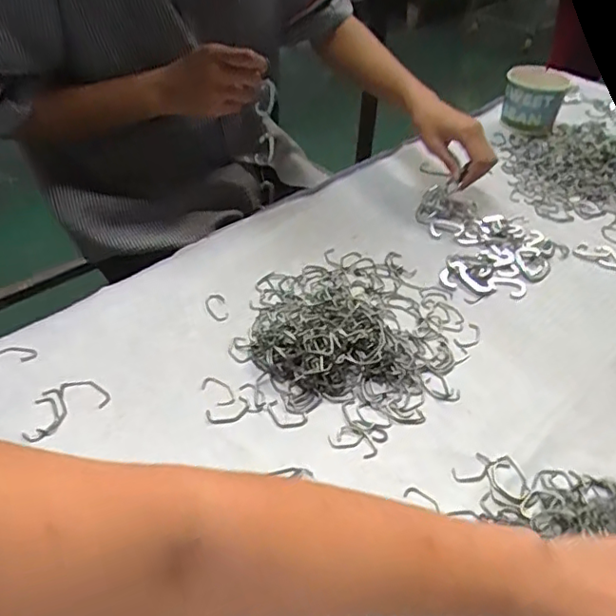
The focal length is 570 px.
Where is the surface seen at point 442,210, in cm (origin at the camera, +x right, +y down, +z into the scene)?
(15.7, -11.4, 66.7)

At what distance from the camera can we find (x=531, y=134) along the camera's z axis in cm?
83.8

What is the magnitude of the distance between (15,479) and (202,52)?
44.8cm

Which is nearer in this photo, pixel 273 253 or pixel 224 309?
pixel 224 309

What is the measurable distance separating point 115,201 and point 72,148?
14.6cm

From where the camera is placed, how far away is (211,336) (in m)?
0.516

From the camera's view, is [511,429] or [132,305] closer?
[511,429]

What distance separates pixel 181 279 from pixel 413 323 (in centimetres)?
23.4

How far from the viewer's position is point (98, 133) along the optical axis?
0.720 metres

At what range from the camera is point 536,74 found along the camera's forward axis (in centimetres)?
81.0

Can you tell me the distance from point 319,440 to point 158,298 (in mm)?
215

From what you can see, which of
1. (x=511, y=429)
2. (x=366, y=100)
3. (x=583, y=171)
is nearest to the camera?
(x=511, y=429)

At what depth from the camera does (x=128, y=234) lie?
29.45 inches

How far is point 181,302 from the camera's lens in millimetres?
547

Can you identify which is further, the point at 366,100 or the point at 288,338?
the point at 366,100

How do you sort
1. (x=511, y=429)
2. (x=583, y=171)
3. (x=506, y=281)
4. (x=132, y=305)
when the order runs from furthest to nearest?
(x=583, y=171) → (x=506, y=281) → (x=132, y=305) → (x=511, y=429)

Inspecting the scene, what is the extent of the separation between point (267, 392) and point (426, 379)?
13.8 centimetres

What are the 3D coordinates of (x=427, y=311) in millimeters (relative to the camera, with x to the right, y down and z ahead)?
(116, 3, 558)

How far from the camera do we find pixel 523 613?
30.7cm

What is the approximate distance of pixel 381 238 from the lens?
640 mm

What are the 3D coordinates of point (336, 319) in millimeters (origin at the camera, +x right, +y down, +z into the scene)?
(25, 11, 516)

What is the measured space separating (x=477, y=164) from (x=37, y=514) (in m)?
0.576

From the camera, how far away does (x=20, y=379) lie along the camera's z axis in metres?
0.476
